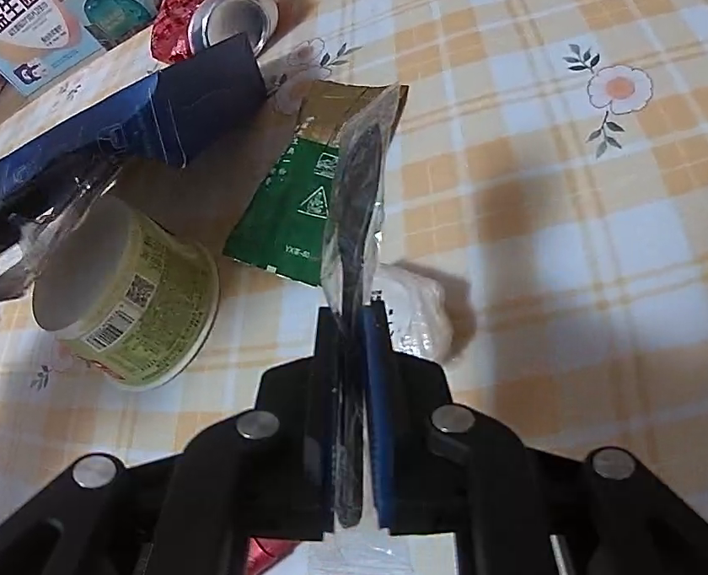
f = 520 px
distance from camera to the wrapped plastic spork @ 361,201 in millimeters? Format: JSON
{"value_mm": 131}
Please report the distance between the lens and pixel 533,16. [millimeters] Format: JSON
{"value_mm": 235}
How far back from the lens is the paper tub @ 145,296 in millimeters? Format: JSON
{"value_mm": 207}
